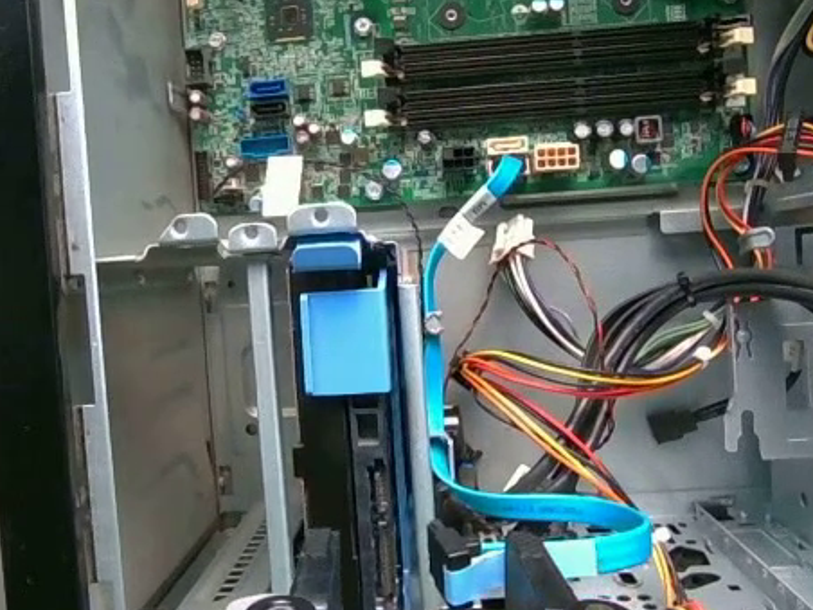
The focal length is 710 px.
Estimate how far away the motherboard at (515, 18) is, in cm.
31.0
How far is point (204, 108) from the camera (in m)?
0.317
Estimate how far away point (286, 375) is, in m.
0.188
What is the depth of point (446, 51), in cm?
30.6
